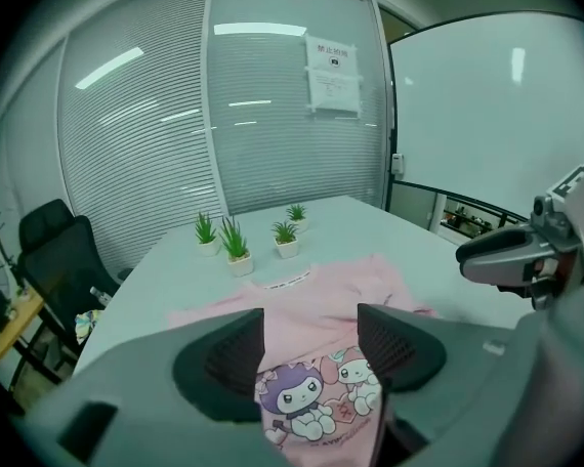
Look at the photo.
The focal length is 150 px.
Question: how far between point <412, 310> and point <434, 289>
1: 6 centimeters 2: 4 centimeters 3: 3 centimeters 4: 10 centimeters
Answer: 4

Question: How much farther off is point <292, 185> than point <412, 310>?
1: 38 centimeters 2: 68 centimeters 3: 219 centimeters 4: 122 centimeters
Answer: 2

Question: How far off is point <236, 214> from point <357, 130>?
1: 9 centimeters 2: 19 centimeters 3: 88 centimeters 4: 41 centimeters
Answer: 3

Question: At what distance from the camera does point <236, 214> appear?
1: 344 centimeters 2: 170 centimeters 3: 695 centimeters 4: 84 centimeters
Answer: 4

